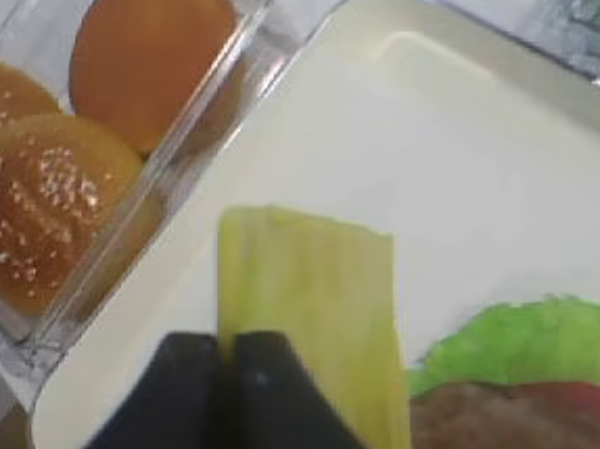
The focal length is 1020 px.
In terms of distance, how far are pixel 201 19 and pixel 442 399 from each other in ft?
0.680

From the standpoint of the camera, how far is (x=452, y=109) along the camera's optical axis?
1.359 ft

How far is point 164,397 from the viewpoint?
9.8cm

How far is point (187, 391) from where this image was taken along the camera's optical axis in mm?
100

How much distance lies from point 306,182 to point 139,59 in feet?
0.332

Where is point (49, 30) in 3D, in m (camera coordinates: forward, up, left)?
(0.509, 0.099, 0.127)

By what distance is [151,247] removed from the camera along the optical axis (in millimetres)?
436

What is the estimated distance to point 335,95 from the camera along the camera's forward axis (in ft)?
1.444

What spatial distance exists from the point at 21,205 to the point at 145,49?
0.092 metres

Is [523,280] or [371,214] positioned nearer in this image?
[523,280]

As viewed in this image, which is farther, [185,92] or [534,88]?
[185,92]

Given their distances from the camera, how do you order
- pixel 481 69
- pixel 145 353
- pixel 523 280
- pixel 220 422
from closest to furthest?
pixel 220 422
pixel 523 280
pixel 481 69
pixel 145 353

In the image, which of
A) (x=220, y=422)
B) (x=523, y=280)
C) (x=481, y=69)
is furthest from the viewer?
(x=481, y=69)

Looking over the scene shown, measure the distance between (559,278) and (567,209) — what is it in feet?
0.085

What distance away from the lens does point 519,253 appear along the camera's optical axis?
381 mm

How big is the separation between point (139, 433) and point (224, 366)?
20 mm

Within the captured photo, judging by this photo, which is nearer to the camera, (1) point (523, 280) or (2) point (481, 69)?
(1) point (523, 280)

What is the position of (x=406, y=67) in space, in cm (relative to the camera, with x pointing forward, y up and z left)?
(43.1, 6.6, -4.5)

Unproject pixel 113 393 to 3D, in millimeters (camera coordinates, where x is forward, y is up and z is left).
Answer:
(446, -75, 82)

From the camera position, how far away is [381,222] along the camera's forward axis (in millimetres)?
411

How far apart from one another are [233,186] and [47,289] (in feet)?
0.304

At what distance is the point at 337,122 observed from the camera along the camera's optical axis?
437 mm

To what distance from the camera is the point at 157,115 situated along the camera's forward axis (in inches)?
17.74
